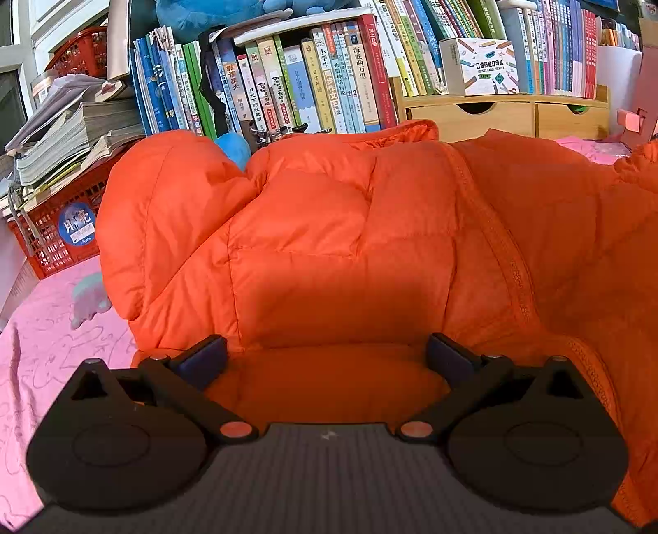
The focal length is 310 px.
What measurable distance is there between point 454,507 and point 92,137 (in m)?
0.450

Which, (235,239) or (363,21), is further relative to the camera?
(363,21)

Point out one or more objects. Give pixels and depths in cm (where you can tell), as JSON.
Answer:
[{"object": "printed white box", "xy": [479, 65], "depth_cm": 34.5}, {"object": "jacket", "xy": [349, 246]}, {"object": "books", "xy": [296, 82], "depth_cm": 39.8}, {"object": "red crate", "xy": [61, 229]}, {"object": "pink sheet", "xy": [53, 352]}, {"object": "blue plush toy", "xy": [217, 14], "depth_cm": 29.6}]

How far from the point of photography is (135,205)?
12.9 cm

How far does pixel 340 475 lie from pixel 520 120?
53.8cm

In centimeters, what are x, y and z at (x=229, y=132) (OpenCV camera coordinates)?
(-13.4, -18.2, 37.0)

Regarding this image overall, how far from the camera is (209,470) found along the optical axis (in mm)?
45

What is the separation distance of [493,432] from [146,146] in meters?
0.205

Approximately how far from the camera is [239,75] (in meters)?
0.358

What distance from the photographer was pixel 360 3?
342 millimetres

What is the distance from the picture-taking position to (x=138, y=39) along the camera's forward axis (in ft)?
0.883

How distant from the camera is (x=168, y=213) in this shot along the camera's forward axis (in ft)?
0.433

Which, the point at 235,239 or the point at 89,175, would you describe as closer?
the point at 235,239

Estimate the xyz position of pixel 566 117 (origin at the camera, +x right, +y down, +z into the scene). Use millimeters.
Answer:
(424, -266, 374)

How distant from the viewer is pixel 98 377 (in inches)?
2.73

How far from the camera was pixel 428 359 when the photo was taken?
5.03 inches

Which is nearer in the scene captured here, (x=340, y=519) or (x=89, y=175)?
(x=340, y=519)

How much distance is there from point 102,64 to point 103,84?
0.038 meters
